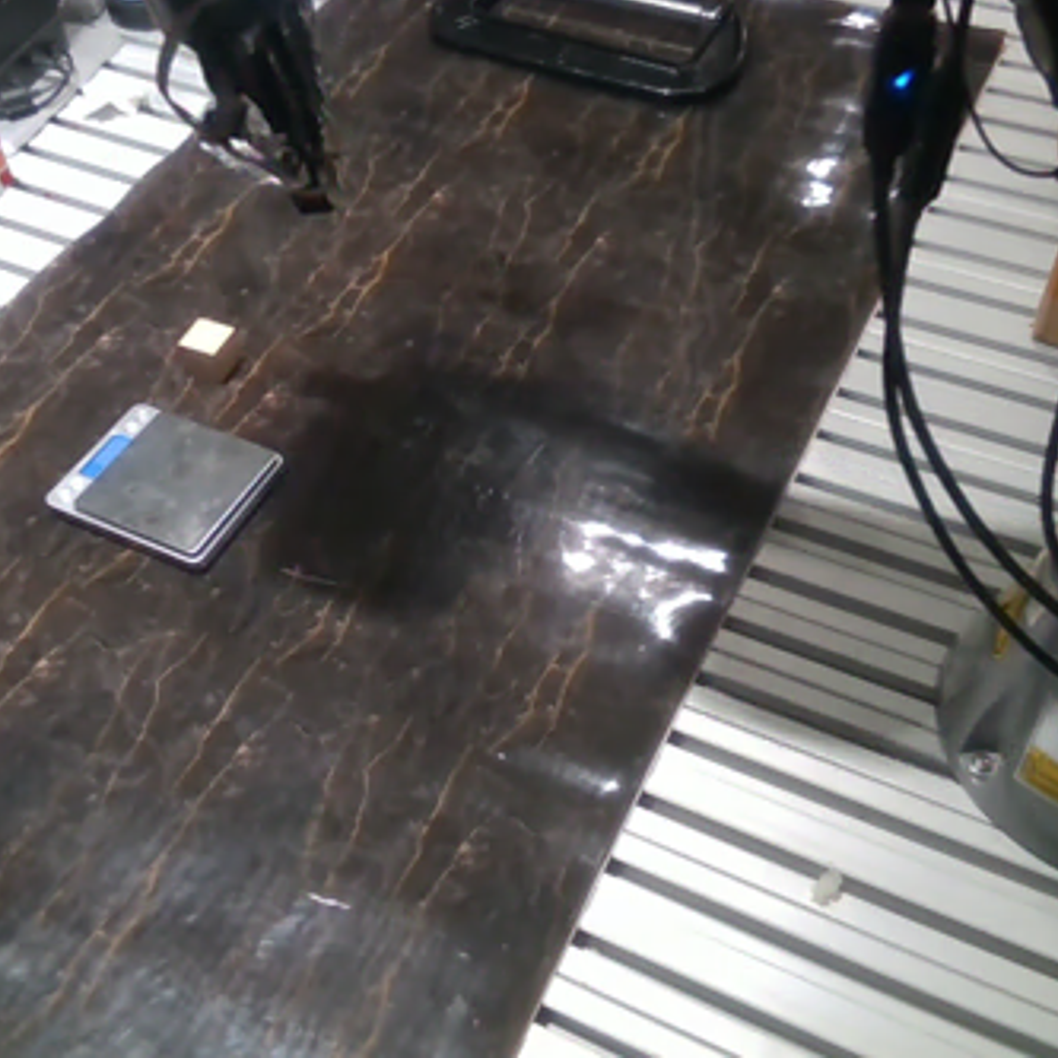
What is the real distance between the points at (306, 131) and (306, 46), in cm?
4.7
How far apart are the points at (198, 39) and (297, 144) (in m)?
0.087
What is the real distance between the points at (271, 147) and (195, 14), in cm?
8.1
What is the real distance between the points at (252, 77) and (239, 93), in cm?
1.4
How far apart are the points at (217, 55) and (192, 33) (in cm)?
1.6
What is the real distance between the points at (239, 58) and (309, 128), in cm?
7.9
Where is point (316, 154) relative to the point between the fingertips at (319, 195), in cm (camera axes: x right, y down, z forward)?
0.0, -2.0, -1.7
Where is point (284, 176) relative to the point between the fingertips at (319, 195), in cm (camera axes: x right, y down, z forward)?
-1.6, -0.4, -3.2
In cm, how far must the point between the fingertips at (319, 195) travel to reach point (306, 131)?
4.1
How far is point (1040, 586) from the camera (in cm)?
72.1
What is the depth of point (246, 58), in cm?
76.0
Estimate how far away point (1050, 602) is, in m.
0.714
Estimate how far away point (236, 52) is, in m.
0.751
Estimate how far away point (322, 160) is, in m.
0.840
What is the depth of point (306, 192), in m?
0.829
